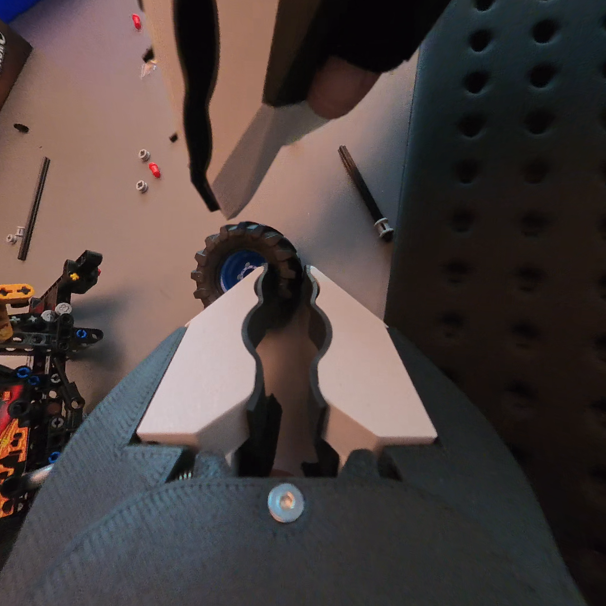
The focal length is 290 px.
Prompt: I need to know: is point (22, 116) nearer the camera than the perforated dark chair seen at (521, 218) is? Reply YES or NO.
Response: NO

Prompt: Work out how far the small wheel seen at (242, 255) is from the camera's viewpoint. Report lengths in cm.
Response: 14.5 cm

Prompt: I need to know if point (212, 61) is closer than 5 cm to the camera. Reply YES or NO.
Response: NO

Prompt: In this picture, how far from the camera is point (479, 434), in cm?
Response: 6.6 cm

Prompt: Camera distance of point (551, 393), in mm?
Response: 105 mm

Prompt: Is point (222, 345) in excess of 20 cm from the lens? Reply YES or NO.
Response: NO

